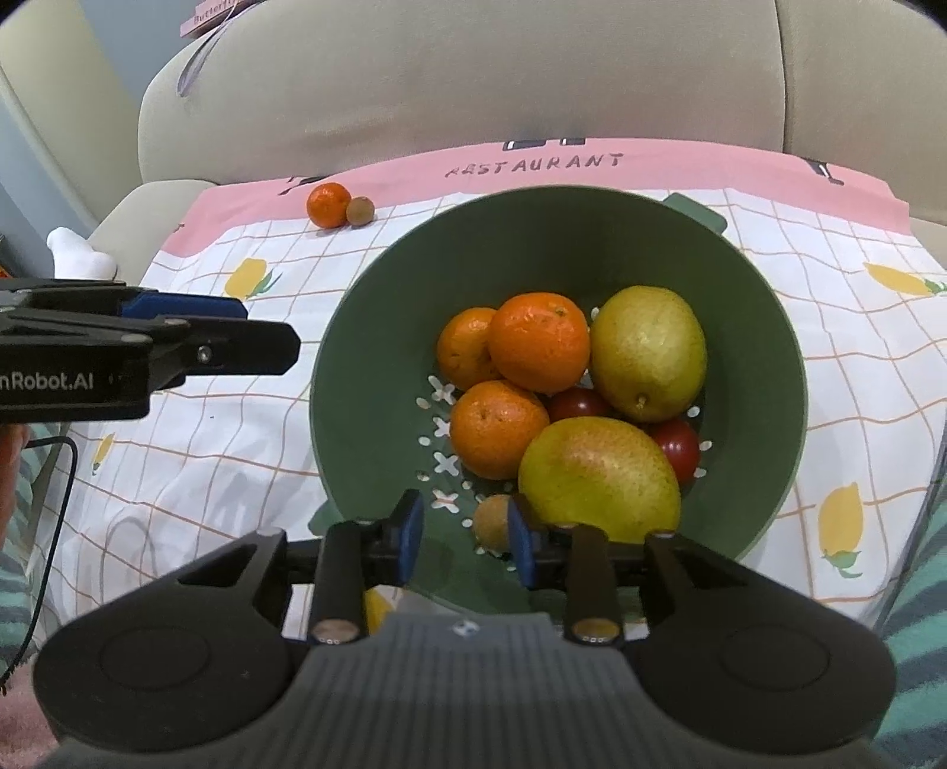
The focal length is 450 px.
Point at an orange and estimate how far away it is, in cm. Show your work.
Position in the image: (498, 417)
Edge pixels: (468, 468), (518, 387)
Size in the image = √((518 − 468)² + (468 − 387)²) = 95 px
Actual size ≈ 4.4 cm
Depth = focal length × actual size ÷ size in the image = 450 × 4.4 ÷ 95 = 20.8 cm
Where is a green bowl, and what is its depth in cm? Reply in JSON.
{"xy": [379, 404], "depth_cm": 21.1}
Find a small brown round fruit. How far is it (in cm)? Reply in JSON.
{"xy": [360, 212], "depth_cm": 36.9}
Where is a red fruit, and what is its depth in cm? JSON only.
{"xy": [675, 436], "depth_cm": 18.5}
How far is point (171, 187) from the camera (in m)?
0.541
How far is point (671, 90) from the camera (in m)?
0.335
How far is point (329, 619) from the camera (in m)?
0.059
